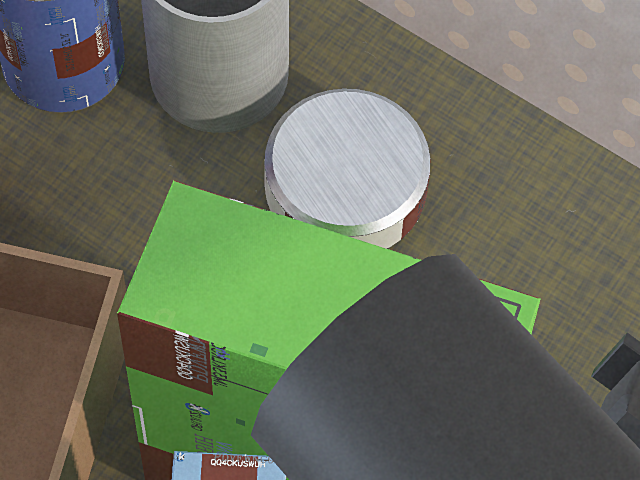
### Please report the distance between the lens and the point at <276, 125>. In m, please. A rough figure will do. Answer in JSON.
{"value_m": 1.15}

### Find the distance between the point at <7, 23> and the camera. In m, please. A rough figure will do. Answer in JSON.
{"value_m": 1.11}

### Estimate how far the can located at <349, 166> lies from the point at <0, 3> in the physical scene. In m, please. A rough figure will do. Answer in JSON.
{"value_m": 0.19}

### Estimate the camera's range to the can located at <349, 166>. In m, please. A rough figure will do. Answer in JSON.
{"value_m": 1.13}

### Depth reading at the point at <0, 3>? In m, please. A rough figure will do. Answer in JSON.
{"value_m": 1.09}

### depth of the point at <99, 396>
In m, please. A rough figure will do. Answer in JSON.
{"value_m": 1.08}

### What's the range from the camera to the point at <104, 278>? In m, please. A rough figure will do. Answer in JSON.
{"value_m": 1.07}

